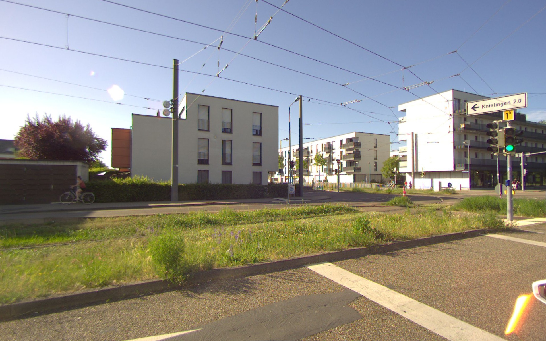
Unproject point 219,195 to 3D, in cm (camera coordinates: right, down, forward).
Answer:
(-443, 174, 2220)

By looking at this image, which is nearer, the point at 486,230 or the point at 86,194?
the point at 486,230

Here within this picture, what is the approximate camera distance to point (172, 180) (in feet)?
66.1

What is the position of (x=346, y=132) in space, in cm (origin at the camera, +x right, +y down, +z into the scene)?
(1846, -998, 7202)

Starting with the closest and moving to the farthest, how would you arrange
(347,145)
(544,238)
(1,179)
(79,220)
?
1. (544,238)
2. (79,220)
3. (1,179)
4. (347,145)

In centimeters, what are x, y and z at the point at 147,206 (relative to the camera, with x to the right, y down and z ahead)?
(-689, 174, 1508)

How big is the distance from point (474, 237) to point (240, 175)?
73.0 feet

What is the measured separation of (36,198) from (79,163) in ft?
9.69

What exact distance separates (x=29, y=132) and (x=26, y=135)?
1.73 metres

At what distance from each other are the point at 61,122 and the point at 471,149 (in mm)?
59361

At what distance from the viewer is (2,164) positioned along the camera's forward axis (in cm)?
1619

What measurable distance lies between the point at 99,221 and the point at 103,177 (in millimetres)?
11361

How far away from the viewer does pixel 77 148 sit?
2306 cm

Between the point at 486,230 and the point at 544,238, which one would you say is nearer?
the point at 544,238

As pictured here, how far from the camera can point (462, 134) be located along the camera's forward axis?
160 feet

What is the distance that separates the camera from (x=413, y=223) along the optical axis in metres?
6.98

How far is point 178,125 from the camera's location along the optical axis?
24.4 meters

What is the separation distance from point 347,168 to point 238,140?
48361 millimetres

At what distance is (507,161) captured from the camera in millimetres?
55516

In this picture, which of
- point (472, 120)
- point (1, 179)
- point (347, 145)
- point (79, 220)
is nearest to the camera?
point (79, 220)

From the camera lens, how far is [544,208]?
1080cm

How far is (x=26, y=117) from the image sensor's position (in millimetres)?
22685

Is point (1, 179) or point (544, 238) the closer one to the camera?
point (544, 238)
